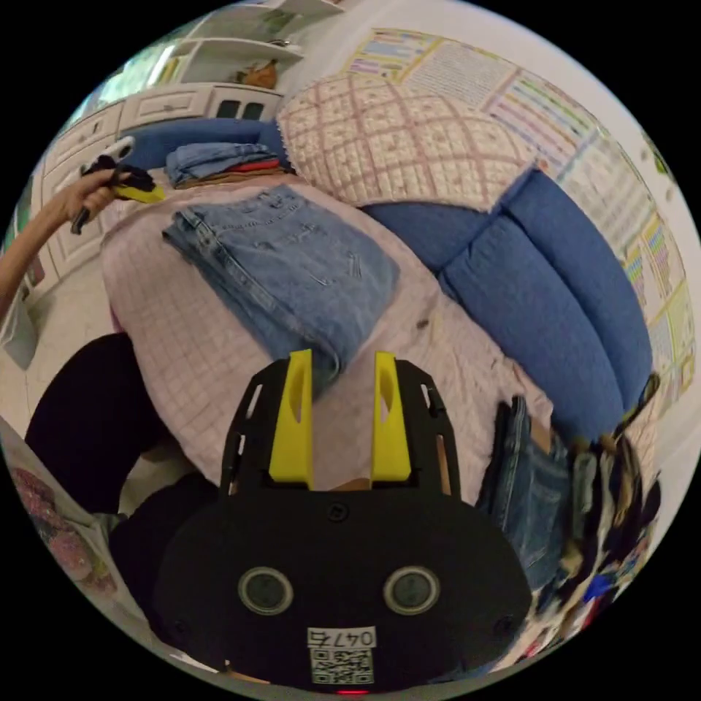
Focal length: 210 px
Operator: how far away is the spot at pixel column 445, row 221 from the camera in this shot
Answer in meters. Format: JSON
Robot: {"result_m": 0.958}
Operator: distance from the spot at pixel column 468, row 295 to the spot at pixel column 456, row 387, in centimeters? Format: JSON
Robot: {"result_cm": 61.4}
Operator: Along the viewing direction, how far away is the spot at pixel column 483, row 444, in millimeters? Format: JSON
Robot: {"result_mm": 686}
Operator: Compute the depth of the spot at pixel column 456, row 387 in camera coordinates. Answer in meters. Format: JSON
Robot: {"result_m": 0.755}
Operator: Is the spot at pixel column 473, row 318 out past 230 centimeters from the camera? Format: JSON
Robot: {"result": false}
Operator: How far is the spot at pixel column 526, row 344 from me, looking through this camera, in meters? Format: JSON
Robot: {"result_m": 0.962}
